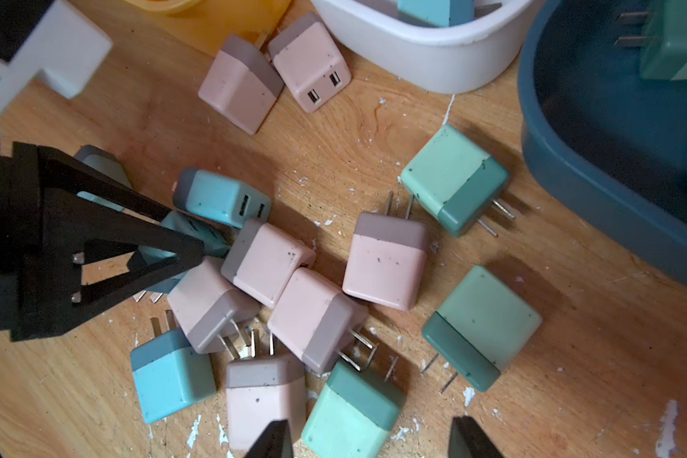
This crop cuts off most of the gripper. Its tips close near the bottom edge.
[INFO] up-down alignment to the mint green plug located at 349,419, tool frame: down 6.2 cm
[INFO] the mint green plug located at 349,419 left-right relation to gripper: left
